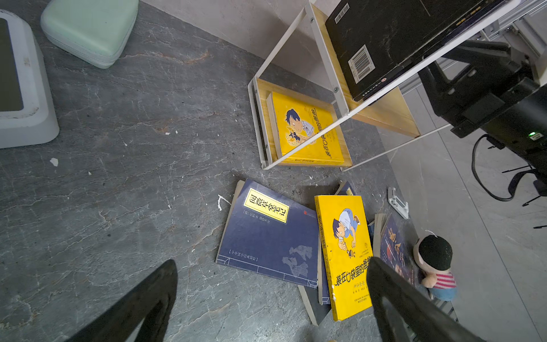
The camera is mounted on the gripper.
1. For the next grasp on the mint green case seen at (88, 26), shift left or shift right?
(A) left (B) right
A
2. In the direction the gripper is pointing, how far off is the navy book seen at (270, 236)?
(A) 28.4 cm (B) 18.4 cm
B
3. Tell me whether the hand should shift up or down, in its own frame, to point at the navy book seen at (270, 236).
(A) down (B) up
A
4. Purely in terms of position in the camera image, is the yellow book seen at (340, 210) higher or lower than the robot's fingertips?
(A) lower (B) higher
B
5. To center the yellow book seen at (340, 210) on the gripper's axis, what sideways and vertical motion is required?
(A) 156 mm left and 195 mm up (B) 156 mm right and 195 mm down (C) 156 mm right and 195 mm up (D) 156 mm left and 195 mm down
B
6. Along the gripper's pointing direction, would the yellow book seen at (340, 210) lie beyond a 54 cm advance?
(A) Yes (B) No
B
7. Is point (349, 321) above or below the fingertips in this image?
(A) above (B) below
B
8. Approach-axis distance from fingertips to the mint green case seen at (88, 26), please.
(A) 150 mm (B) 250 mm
B
